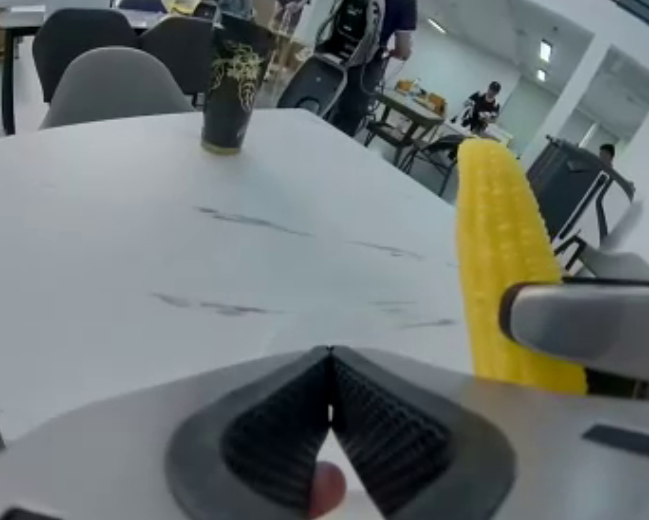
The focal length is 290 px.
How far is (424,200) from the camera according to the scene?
541 mm

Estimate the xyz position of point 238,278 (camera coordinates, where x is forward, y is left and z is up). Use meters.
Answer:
(0.264, 0.080, -0.018)

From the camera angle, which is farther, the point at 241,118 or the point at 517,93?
the point at 517,93

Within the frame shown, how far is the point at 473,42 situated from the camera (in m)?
4.188

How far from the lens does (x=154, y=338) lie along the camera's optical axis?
19.7cm

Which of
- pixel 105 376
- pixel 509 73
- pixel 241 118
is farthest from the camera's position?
pixel 509 73

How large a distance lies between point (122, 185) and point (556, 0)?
13.690 feet

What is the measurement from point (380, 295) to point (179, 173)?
287 millimetres

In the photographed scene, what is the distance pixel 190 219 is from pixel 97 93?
1.758 feet

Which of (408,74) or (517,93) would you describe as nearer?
(517,93)

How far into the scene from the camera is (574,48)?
2.446m

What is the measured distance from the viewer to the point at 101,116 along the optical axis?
512 millimetres

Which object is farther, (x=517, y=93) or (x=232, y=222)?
(x=517, y=93)

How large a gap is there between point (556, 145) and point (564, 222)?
24.20 inches

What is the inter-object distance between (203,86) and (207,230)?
4.619 feet

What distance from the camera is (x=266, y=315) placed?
0.249m

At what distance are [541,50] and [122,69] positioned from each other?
527.8 centimetres

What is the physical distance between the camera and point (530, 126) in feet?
14.425

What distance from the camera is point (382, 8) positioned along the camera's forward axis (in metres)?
1.026

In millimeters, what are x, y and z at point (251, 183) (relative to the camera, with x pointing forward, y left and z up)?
(373, 100, 103)

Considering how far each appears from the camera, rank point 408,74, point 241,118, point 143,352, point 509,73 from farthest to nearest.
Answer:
point 408,74 → point 509,73 → point 241,118 → point 143,352

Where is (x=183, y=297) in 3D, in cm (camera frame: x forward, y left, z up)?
(23.0, 11.8, -3.4)

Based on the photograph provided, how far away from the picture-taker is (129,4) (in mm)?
1155
